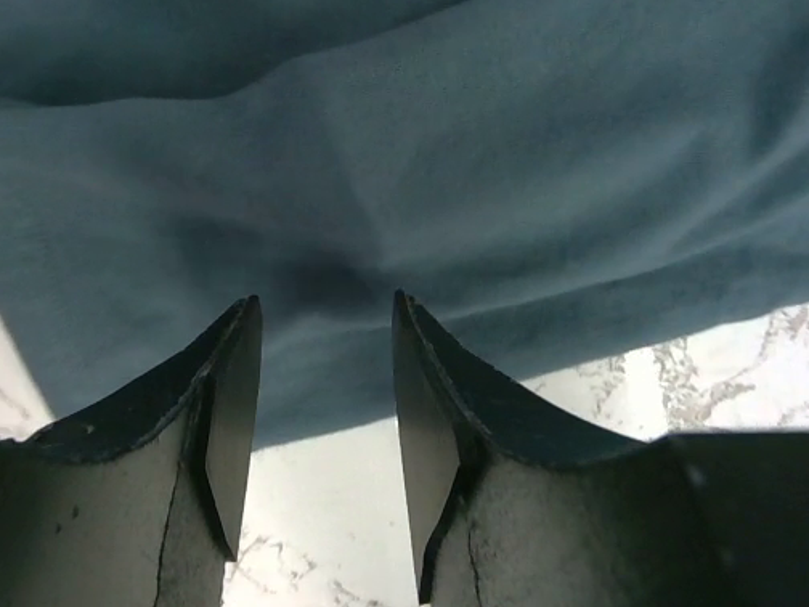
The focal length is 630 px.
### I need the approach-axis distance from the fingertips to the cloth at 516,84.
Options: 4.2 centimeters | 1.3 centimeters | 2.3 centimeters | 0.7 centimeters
4.2 centimeters

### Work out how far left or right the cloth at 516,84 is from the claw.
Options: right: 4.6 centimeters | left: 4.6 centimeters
right: 4.6 centimeters

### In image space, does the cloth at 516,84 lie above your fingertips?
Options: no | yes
yes

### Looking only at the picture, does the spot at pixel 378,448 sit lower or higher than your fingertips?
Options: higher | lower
lower

